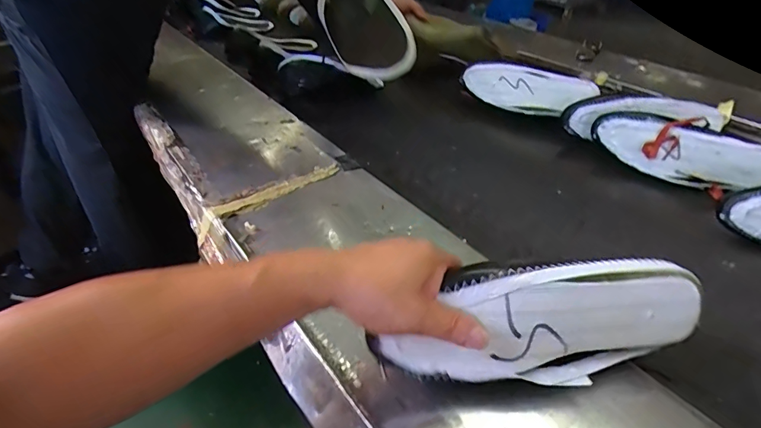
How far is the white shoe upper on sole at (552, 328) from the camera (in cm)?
37.6
